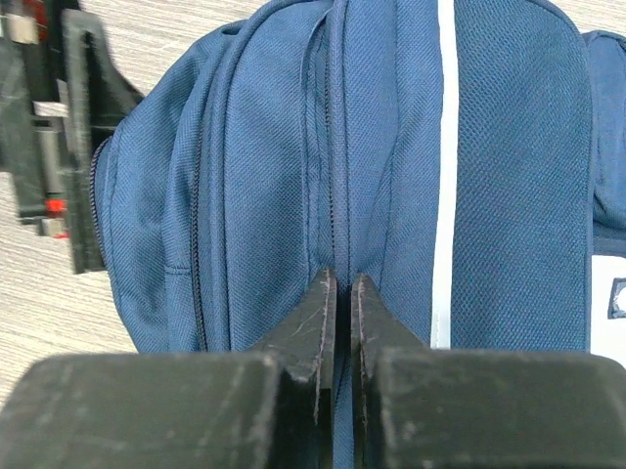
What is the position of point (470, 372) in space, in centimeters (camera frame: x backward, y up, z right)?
(-3.2, -1.1, 1.3)

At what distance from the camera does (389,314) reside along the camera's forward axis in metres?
0.10

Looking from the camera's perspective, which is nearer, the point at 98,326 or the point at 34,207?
the point at 34,207

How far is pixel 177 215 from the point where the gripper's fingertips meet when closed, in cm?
6.4

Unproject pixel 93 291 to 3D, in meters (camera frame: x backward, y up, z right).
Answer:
(-0.386, -0.050, -0.190)

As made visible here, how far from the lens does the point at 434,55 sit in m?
0.14

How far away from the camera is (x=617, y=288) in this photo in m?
0.25

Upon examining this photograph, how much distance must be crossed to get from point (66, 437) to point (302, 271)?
4.38 inches

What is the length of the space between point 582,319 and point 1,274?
450 mm

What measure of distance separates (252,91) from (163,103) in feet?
0.13

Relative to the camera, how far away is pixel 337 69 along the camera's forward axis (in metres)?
0.13

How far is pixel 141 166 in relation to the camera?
6.42 inches

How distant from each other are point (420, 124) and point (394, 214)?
0.106 ft

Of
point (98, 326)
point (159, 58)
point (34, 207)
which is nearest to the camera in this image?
point (34, 207)

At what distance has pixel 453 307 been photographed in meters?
0.14

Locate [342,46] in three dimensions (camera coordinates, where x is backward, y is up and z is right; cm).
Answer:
(-13.4, 6.0, 1.0)

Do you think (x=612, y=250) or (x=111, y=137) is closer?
(x=111, y=137)

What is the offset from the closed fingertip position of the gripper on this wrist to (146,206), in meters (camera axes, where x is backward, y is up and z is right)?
(-0.013, 0.028, -0.073)

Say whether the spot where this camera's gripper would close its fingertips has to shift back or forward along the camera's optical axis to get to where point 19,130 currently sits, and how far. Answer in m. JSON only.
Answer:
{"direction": "forward", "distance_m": 0.028}

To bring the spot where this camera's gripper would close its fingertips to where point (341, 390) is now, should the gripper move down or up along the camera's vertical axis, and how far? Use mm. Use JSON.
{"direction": "down", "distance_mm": 25}

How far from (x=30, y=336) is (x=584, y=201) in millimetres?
425

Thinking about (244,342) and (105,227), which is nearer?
(244,342)

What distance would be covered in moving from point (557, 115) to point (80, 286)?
389 mm

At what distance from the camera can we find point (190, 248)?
152 millimetres

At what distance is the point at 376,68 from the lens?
13.8 centimetres

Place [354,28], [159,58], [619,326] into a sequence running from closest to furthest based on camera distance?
[354,28]
[619,326]
[159,58]

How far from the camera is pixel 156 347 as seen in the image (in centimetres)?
16.7
